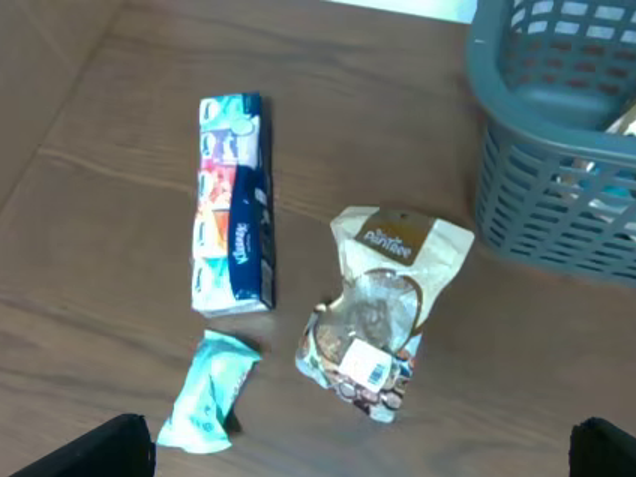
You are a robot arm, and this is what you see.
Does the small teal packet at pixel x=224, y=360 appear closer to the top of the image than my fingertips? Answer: Yes.
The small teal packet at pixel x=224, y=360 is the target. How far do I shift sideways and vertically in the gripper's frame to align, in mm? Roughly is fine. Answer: 133 mm left, 218 mm down.
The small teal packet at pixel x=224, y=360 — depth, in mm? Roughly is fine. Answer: About 479 mm.
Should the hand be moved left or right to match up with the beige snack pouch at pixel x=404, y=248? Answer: Right.
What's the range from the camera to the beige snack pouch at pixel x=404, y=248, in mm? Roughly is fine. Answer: About 509 mm.
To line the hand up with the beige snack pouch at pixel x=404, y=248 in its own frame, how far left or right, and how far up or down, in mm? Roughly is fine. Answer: 46 mm right, 131 mm down.
